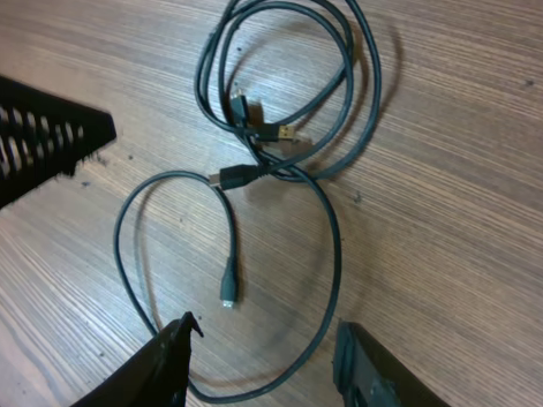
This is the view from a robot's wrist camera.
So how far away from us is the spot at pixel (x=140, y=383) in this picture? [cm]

About 6.2 centimeters.

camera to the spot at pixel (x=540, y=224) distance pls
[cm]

About 25.0 centimeters.

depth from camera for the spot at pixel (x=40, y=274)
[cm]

About 44.7 centimeters.

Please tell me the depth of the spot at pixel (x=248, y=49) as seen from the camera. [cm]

About 33.9 centimeters.

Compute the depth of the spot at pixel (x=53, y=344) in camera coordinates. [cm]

About 43.7 centimeters.

